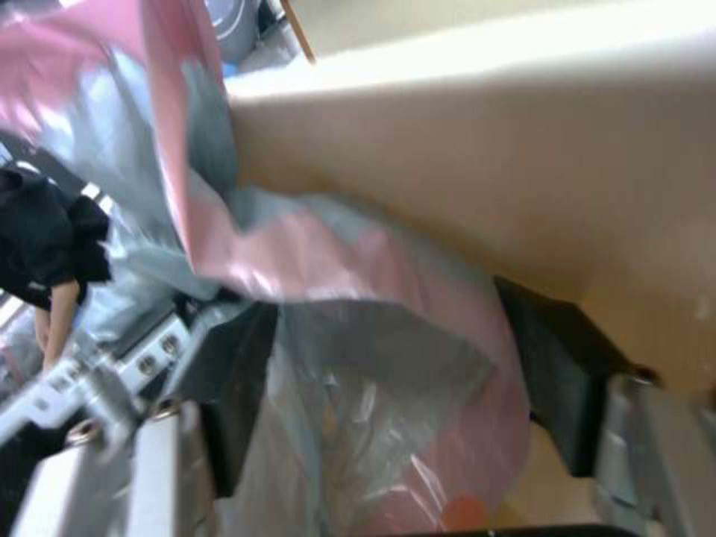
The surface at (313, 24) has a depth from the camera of 430 millimeters.
